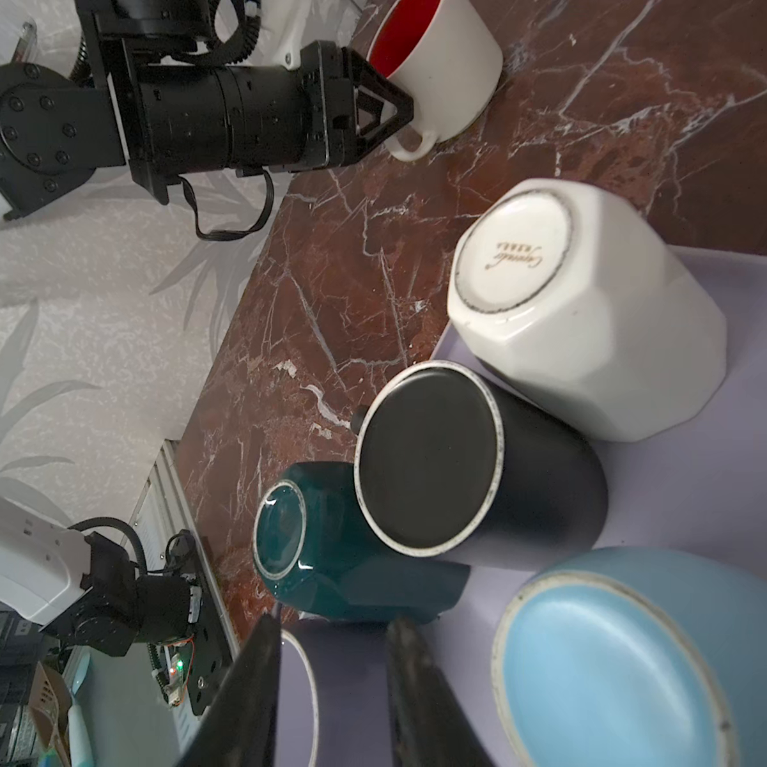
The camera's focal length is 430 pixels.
1. If the left side of the image is trimmed away right up to the gripper, is the white cup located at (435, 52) removed?
A. yes
B. no
B. no
2. In a camera coordinate system whose z axis points into the scene, would the white cup sit at a lower z than the light blue mug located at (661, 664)?
A. yes
B. no
B. no
3. If this photo were flipped upside down, would the white cup appear below the light blue mug?
A. no
B. yes
B. yes
4. In top-left-origin pixel coordinates, is the y of the light blue mug minus the y of the white cup positive or negative?
A. positive
B. negative
A. positive
5. In a camera frame with z pointing forward, is the z-offset from the light blue mug to the white cup negative or positive?
A. negative
B. positive
B. positive
6. Would lifting the light blue mug straight up in the picture leave it on the left side of the image?
A. no
B. yes
A. no
